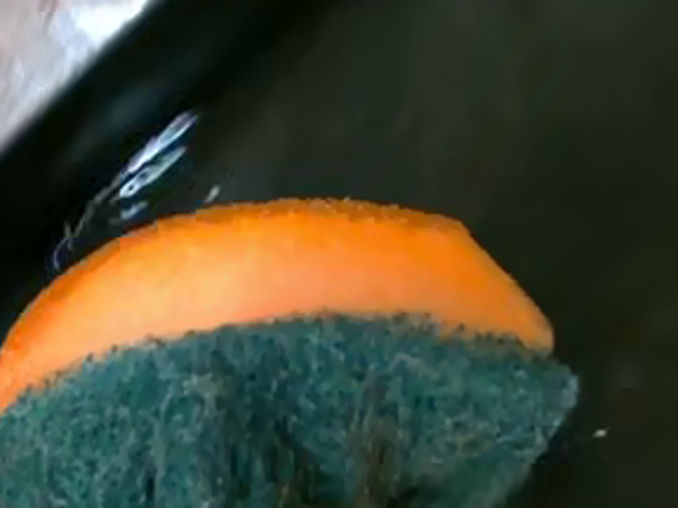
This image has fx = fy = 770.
1. Report the depth value at the point at (643, 226). [cm] Leave out the unit.
16.9
2. Find the depth of the point at (269, 328). [cm] Leave out the unit.
6.8
3. the point at (316, 29) or the point at (335, 419) nearer to camera
point at (335, 419)
4. How far from the camera would you say the point at (665, 81) is? [cm] Leave out the unit.
17.0
